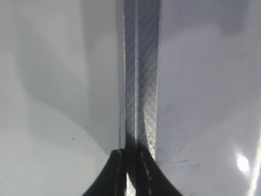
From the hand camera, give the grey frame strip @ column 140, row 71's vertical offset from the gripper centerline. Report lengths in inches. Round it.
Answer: Up 2 inches.
